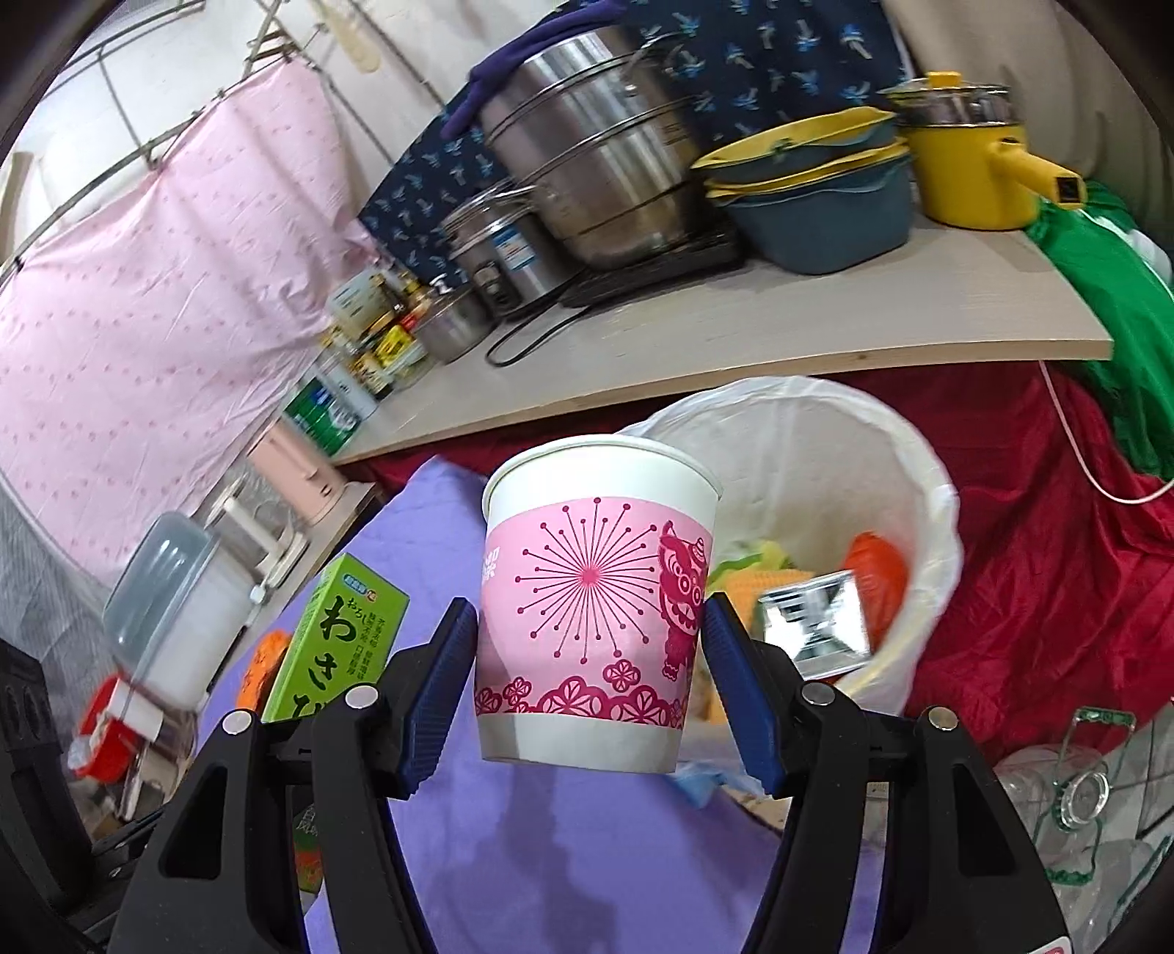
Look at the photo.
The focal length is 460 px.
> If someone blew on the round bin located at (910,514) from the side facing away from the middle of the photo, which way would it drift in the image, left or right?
Left
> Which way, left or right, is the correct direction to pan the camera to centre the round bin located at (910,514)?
Right
